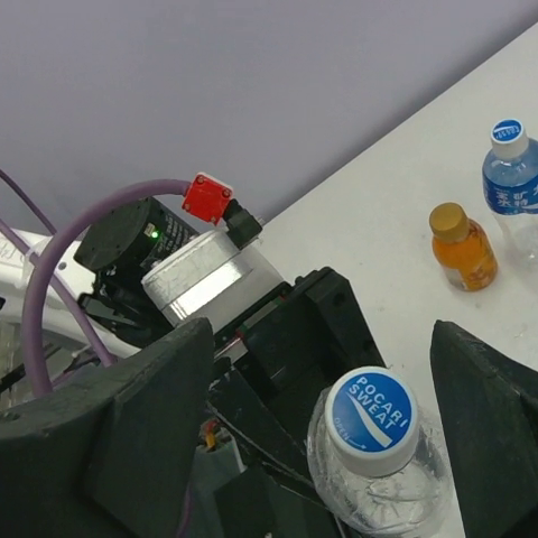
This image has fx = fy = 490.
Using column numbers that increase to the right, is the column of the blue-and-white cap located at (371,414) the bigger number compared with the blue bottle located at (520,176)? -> no
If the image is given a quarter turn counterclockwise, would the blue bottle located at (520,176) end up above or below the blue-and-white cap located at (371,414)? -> above
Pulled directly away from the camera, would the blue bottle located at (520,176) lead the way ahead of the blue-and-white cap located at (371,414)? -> yes
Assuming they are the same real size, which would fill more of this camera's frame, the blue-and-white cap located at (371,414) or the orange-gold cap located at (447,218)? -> the blue-and-white cap
